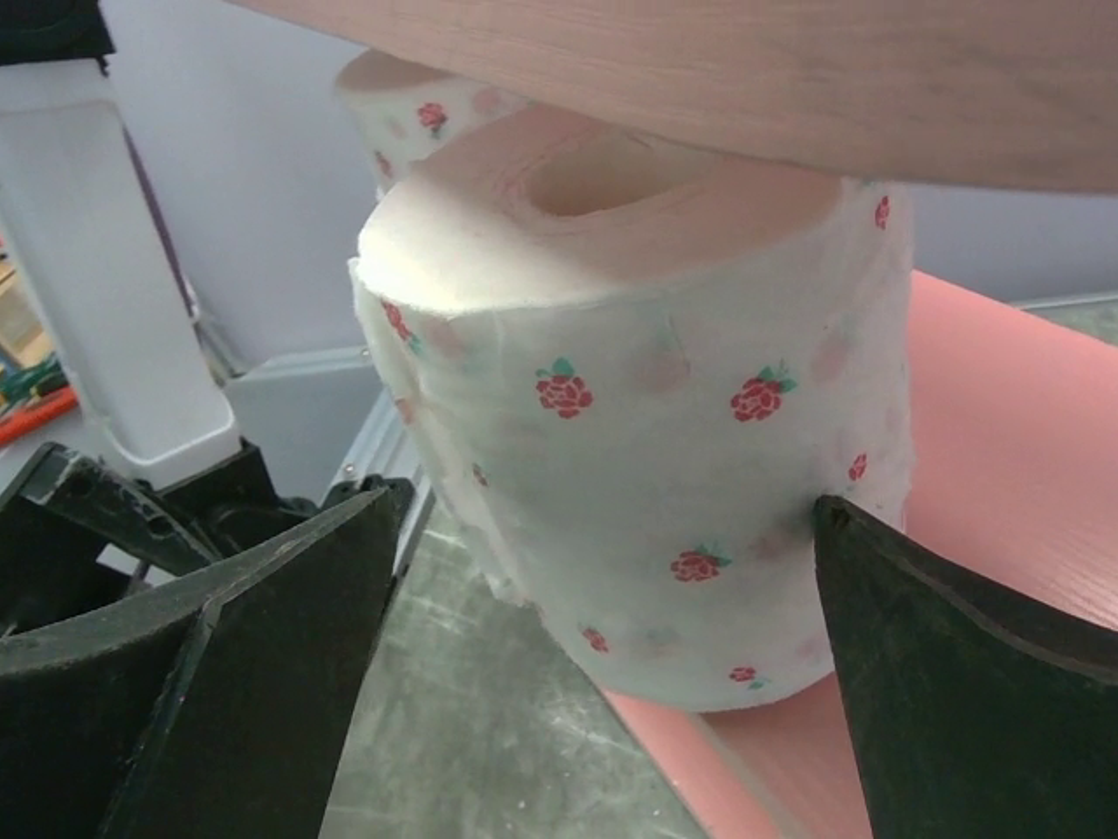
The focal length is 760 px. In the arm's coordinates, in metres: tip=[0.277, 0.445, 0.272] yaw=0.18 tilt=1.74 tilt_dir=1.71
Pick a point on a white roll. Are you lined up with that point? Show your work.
White roll: at (633, 292)
Where the gripper would land, going straight down: (599, 511)
Error right in the picture ≈ 0.018 m
Error up in the picture ≈ -0.013 m (measured in the arm's xy plane; from this camera angle, the point appears above the landing spot)
Picture right, in the arm's axes = (cos(yaw), sin(yaw)) = (cos(0.18), sin(0.18)) = (0.984, 0.179)
Picture up, in the arm's axes = (-sin(yaw), cos(yaw)) = (-0.179, 0.984)
Move = error right * picture right + error up * picture up = 0.018 * (0.984, 0.179) + (-0.013) * (-0.179, 0.984) = (0.020, -0.010) m
Goal = tip + move = (0.277, 0.445) + (0.020, -0.010) = (0.297, 0.435) m
Distance to move = sqrt(0.020^2 + (-0.010)^2) = 0.022 m
Lined up (within 0.02 m)? 0.022 >= 0.02, so no
